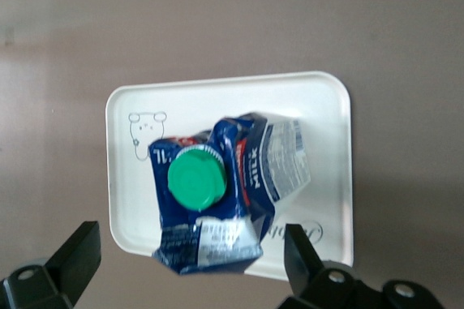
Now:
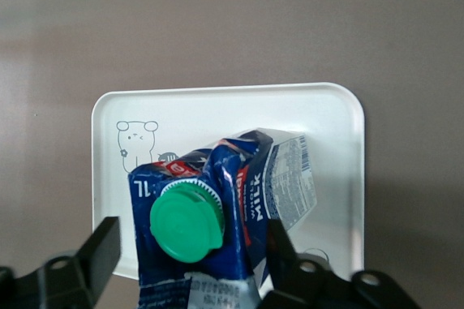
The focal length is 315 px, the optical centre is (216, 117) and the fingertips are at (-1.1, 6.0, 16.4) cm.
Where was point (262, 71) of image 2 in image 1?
[259, 64]
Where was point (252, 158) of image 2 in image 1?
[249, 133]
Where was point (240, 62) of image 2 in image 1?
[239, 56]
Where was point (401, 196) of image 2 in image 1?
[384, 171]
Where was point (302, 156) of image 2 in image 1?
[295, 138]
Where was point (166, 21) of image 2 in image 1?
[171, 21]
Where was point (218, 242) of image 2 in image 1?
[222, 190]
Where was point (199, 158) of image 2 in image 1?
[205, 136]
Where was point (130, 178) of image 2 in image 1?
[149, 148]
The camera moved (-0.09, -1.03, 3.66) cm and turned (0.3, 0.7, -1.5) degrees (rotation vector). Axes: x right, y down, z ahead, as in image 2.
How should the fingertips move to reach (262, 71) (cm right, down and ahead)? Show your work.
Match in image 1: (259, 64)
Lens distortion: small
Corrected for the turn = (259, 64) rotated by (-0.3, -0.7, 1.5) degrees = (256, 67)
Disparity in x = 256 − 262 = -6 px, too small to triangulate
Depth ≈ 31.9 cm
Right of the camera = (x − centre x) × depth ÷ focal length = (262 − 216) × 31.9 ÷ 315 = 4.7 cm
Down from the camera = (y − centre y) × depth ÷ focal length = (71 − 117) × 31.9 ÷ 315 = -4.7 cm
Offset = (right, down, depth) − fingertips = (4.7, -4.7, 31.9) − (-1.1, 6.0, 16.4) = (5.8, -10.7, 15.5) cm
Between the fingers? no
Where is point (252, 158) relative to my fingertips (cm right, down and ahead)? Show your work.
Match in image 1: (249, 133)
Lens distortion: small
Corrected for the turn = (249, 133) rotated by (-0.3, -0.7, 1.5) degrees = (245, 135)
Disparity in y = 135 − 158 = -23 px
Pixels from centre = 135 − 117 = 18 px
Depth = (focal length × move down − pixels from centre × move ahead) ÷ disparity = (315 × (-1.03) − 18 × 3.66) ÷ (-23) = (-324.45 − 65.88) ÷ (-23) = -390.33 ÷ (-23) = 17.0 cm
Right of the camera = (x − centre x) × depth ÷ focal length = (252 − 216) × 17.0 ÷ 315 = 1.9 cm
Down from the camera = (y − centre y) × depth ÷ focal length = (158 − 117) × 17.0 ÷ 315 = 2.2 cm
Offset = (right, down, depth) − fingertips = (1.9, 2.2, 17.0) − (-1.1, 6.0, 16.4) = (3.0, -3.8, 0.6) cm
Between the fingers? no
